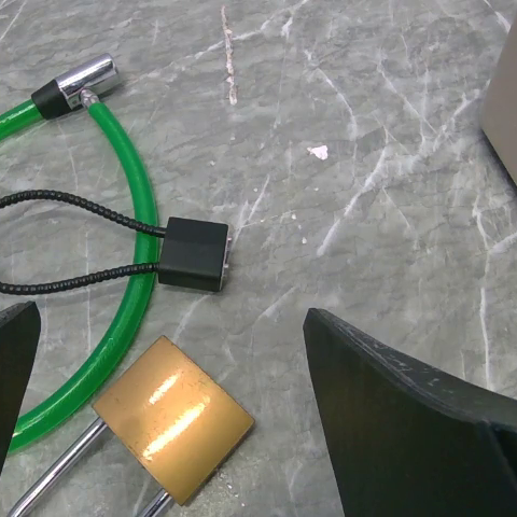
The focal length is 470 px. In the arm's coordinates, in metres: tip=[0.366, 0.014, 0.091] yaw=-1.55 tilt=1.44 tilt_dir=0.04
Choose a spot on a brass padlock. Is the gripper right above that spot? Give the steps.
Brass padlock: at (172, 418)
Going straight down, the gripper lands at: (192, 376)
Error right in the image ≈ -0.008 m
Error up in the image ≈ -0.018 m
Image right, in the arm's axes = (cos(yaw), sin(yaw)) = (cos(-1.55), sin(-1.55)) = (0.021, -1.000)
Image up, in the arm's axes = (-sin(yaw), cos(yaw)) = (1.000, 0.021)
Move = error right × image right + error up × image up = -0.008 × (0.021, -1.000) + (-0.018) × (1.000, 0.021) = (-0.018, 0.008) m
New position = tip + move = (0.366, 0.014) + (-0.018, 0.008) = (0.348, 0.022) m
Length of the move = √((-0.018)² + 0.008²) = 0.01970 m
Lined up (within 0.02 m)? 0.01970 < 0.02, so yes
